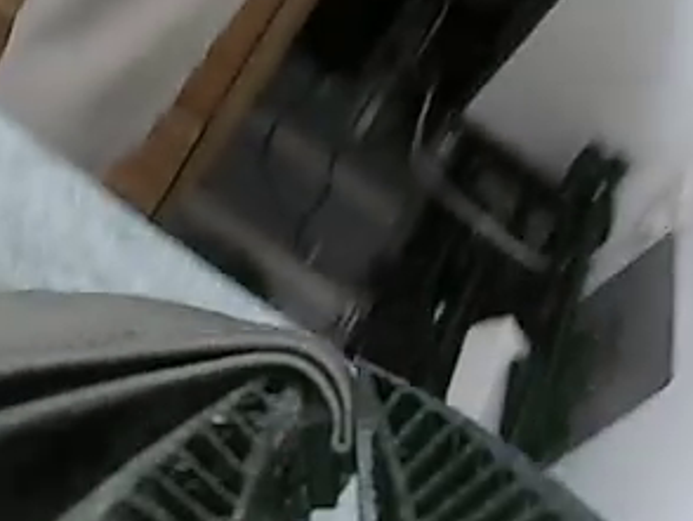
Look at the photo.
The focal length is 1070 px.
Query: Of the spot at pixel (656, 267) and the spot at pixel (265, 173), which is a longer way from the camera?
Result: the spot at pixel (265, 173)
Query: camera distance: the spot at pixel (170, 486) less than the spot at pixel (328, 29)? Answer yes or no.
Result: yes
Query: distance camera the spot at pixel (538, 154)
A rough figure will do. Don't use digits.
Result: fifty-nine inches
Query: How far away from the viewer does the spot at pixel (222, 307) sit? A rough figure will do. Don't use digits.
Result: twenty inches
Query: What's the depth to the spot at pixel (592, 437)? A rough figure will do. Don't use digits.
Result: forty-four inches
